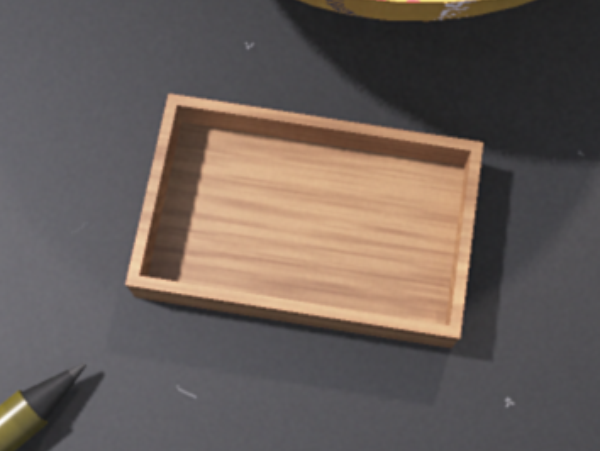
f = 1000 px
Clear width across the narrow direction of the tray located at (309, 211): 4.6 cm
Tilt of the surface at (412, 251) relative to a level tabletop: 0 deg
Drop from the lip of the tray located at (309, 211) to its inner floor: 1.1 cm
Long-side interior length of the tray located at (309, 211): 7.6 cm
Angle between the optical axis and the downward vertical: 17 deg
